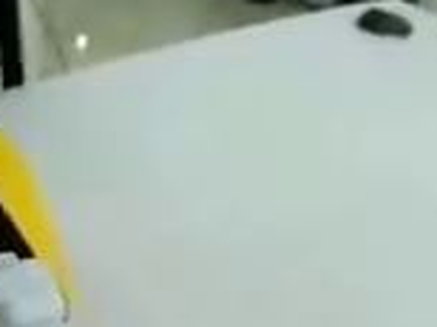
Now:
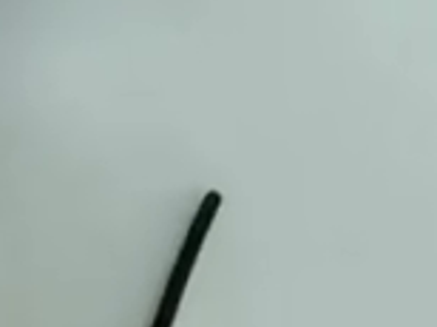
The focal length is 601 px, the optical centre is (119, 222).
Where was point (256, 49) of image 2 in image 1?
[131, 212]
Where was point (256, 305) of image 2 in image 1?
out of view
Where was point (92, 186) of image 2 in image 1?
[66, 317]
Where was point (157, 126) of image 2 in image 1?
[89, 275]
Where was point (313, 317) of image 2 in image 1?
out of view
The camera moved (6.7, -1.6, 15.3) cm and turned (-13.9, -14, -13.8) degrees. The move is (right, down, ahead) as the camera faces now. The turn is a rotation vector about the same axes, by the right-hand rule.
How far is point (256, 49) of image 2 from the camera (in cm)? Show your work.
In image 1: (131, 212)
Lens distortion: too large to triangulate
Depth ≈ 28.5 cm
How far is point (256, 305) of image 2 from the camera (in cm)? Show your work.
In image 1: out of view, so can't triangulate
Depth ≈ 19.6 cm
